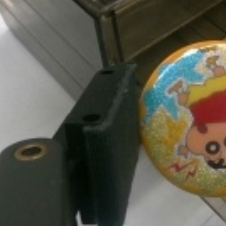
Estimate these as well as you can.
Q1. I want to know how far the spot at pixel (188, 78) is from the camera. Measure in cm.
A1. 9.3 cm from the camera.

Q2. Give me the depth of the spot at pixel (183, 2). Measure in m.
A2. Somewhere near 0.153 m.

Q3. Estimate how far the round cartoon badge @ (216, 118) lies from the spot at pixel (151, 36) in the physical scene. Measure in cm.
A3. 7.2 cm

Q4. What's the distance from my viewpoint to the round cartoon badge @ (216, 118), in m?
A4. I'd say 0.090 m.

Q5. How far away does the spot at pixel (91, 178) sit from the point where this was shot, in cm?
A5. Looks like 8.1 cm.

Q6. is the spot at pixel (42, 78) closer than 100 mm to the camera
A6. no

